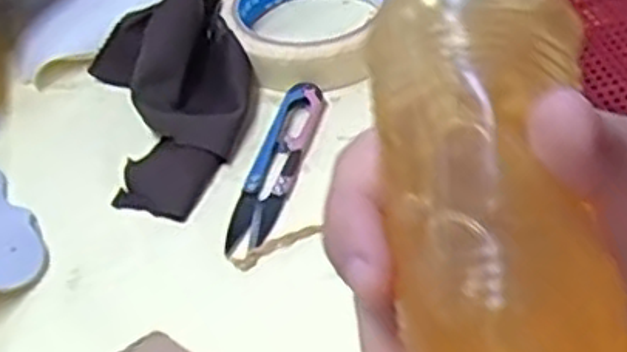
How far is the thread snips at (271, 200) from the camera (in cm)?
39.8
